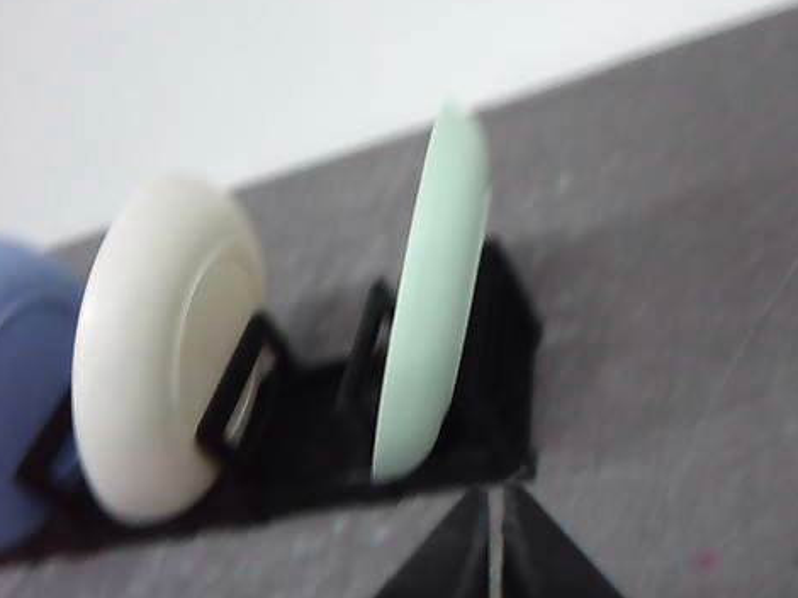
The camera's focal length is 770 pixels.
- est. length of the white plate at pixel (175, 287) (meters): 0.176
